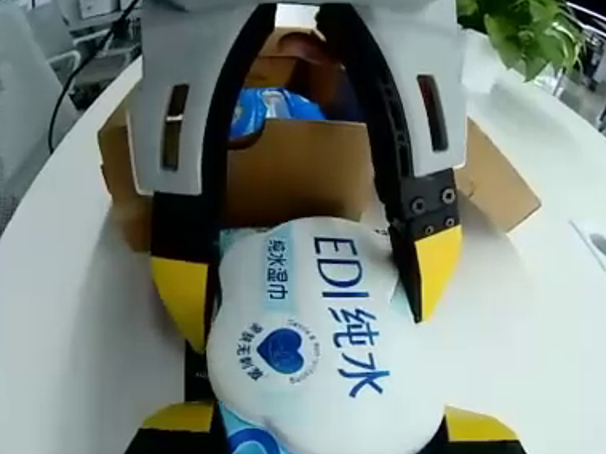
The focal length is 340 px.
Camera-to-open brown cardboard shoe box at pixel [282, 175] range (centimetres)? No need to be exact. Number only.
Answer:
18
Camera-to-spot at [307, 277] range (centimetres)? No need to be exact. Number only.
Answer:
12
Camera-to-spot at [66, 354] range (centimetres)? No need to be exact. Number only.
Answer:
15
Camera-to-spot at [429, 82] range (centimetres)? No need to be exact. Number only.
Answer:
10
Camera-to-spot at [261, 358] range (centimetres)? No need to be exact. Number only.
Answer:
9
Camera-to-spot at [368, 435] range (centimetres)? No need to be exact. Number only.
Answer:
8
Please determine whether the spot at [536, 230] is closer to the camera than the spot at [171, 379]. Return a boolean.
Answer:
False
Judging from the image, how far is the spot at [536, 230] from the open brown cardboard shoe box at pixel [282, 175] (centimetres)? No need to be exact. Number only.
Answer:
25
